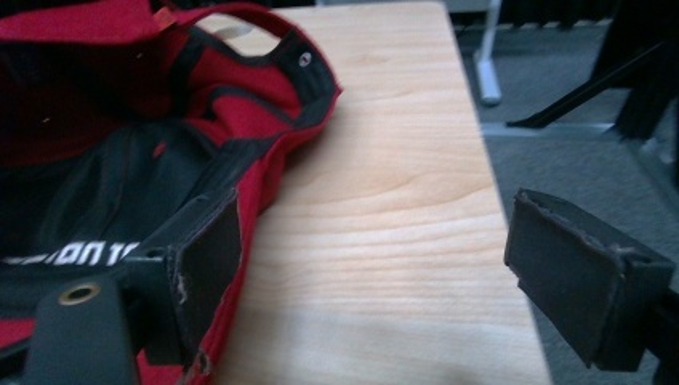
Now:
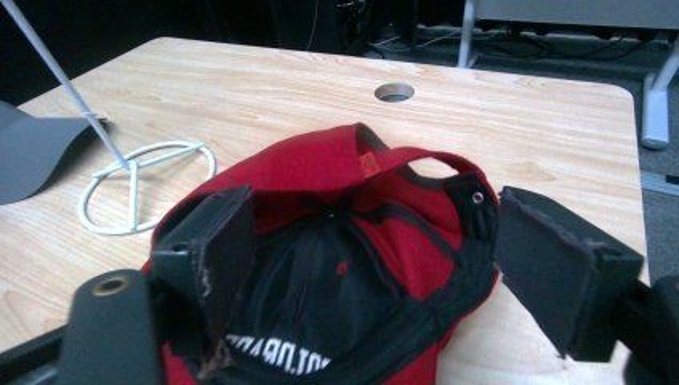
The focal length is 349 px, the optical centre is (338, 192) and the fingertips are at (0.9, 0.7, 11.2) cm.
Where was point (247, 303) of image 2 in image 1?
[41, 217]
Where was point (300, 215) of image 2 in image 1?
[109, 130]
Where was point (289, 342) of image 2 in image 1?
[95, 241]
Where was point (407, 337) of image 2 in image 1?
[228, 171]
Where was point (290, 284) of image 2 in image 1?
[100, 191]
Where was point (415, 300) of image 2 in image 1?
[241, 140]
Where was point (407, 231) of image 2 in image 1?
[236, 103]
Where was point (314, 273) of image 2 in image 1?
[130, 171]
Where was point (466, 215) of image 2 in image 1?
[299, 82]
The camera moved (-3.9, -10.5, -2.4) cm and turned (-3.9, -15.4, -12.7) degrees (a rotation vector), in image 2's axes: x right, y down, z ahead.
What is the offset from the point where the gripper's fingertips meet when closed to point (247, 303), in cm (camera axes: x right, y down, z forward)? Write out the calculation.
In image 1: (41, 217)
Lens distortion: small
Without the rotation = (41, 217) rotated by (3.9, 15.4, 12.7) degrees = (178, 145)
Disparity in y = 145 − 303 = -158 px
Pixels from centre = 145 − 192 = -47 px
Depth = (focal length × move down − pixels from centre × move ahead) ÷ disparity = (349 × (-10.5) − (-47) × (-2.4)) ÷ (-158) = (-3664.5 − 112.8) ÷ (-158) = -3777.3 ÷ (-158) = 23.9 cm
Right of the camera = (x − centre x) × depth ÷ focal length = (247 − 338) × 23.9 ÷ 349 = -6.2 cm
Down from the camera = (y − centre y) × depth ÷ focal length = (303 − 192) × 23.9 ÷ 349 = 7.6 cm
Offset = (right, down, depth) − fingertips = (-6.2, 7.6, 23.9) − (0.9, 0.7, 11.2) = (-7.1, 6.9, 12.7) cm
Is that point where the fingertips would close? no
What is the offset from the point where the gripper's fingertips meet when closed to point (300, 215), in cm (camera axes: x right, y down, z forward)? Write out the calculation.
In image 1: (109, 130)
Lens distortion: small
Without the rotation = (109, 130) rotated by (3.9, 15.4, 12.7) degrees = (241, 80)
Disparity in y = 80 − 215 = -135 px
Pixels from centre = 80 − 192 = -112 px
Depth = (focal length × move down − pixels from centre × move ahead) ÷ disparity = (349 × (-10.5) − (-112) × (-2.4)) ÷ (-135) = (-3664.5 − 268.8) ÷ (-135) = -3933.3 ÷ (-135) = 29.1 cm
Right of the camera = (x − centre x) × depth ÷ focal length = (300 − 338) × 29.1 ÷ 349 = -3.2 cm
Down from the camera = (y − centre y) × depth ÷ focal length = (215 − 192) × 29.1 ÷ 349 = 1.9 cm
Offset = (right, down, depth) − fingertips = (-3.2, 1.9, 29.1) − (0.9, 0.7, 11.2) = (-4.1, 1.2, 17.9) cm
Is that point where the fingertips would close? no
